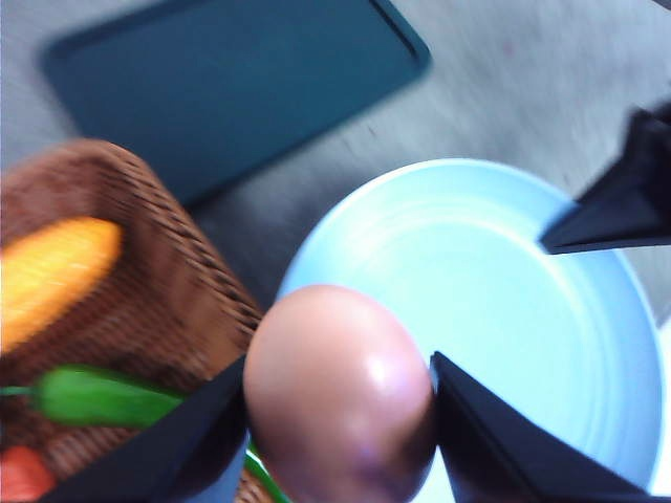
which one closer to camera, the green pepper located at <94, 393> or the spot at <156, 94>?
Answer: green pepper located at <94, 393>
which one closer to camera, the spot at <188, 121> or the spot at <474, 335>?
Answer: spot at <474, 335>
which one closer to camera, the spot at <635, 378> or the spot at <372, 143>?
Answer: spot at <635, 378>
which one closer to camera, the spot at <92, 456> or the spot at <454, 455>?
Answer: spot at <454, 455>
